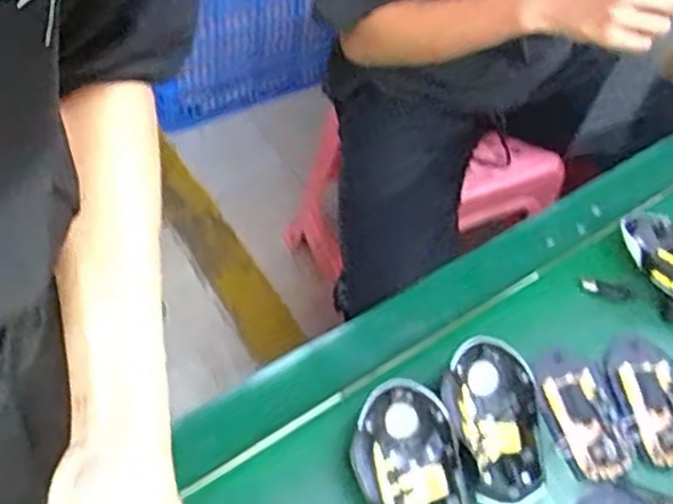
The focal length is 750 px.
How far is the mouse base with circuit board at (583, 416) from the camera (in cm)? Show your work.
Edge pixels: (552, 350), (610, 481)
True span ≈ 11.5 cm
Span in the image = √((610 - 552)² + (481 - 350)²) = 143 px
Distance = focal length × true span / span in the image = 750 × 11.5 / 143 = 60.3 cm
